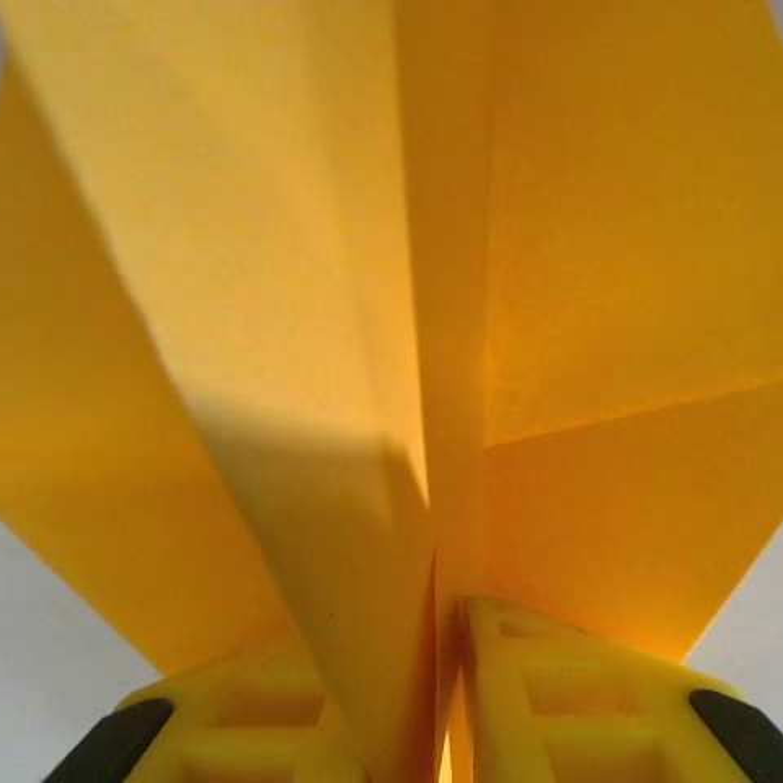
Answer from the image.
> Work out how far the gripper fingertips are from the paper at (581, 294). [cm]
My estimate: 5.2 centimeters.
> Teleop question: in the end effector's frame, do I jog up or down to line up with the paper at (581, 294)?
You'd move up.
